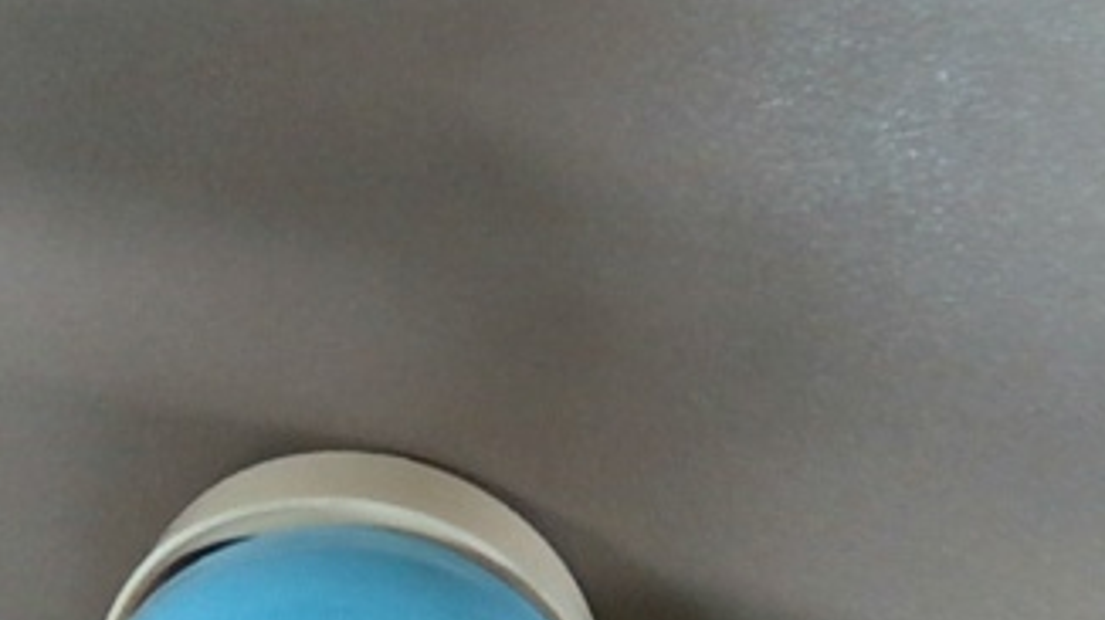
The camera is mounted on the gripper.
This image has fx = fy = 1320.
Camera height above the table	14.6 centimeters.
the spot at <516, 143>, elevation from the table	0.0 centimeters.
